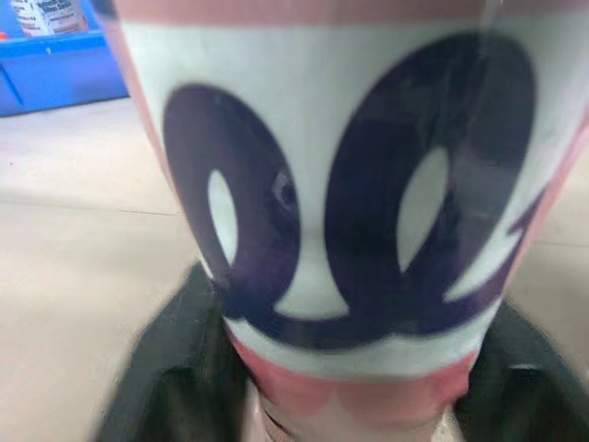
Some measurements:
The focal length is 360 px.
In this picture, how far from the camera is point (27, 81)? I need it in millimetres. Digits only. 318
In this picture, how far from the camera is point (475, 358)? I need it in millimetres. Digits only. 62
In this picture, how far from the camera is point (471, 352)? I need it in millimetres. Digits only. 59
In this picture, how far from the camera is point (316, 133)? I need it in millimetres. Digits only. 43
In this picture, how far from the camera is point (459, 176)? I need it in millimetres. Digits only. 47
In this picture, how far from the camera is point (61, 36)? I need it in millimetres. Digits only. 301
